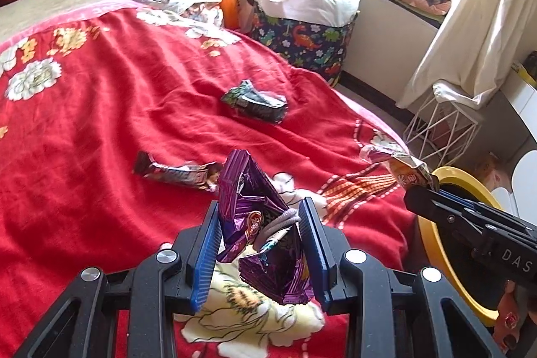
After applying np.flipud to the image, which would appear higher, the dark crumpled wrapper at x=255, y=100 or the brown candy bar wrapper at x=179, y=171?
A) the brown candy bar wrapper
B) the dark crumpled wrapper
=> A
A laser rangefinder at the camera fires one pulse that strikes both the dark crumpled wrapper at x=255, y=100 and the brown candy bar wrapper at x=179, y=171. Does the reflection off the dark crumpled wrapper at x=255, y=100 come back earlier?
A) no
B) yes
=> A
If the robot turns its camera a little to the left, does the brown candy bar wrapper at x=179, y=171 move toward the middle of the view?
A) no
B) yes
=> B
